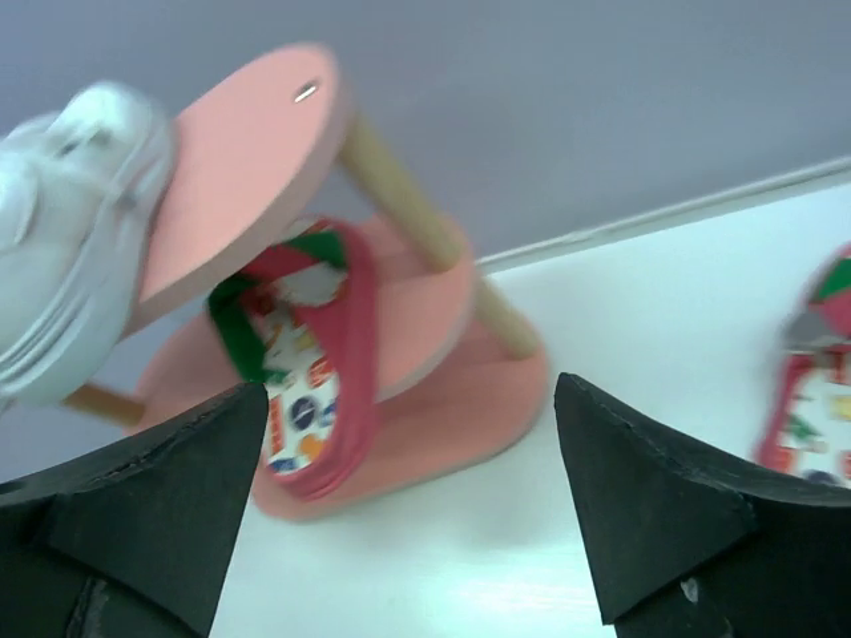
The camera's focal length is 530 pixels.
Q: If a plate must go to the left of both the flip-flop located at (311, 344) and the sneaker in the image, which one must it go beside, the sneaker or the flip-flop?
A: the sneaker
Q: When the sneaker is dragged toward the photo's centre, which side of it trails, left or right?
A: left
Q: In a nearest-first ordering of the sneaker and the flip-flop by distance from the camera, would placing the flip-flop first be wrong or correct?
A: wrong
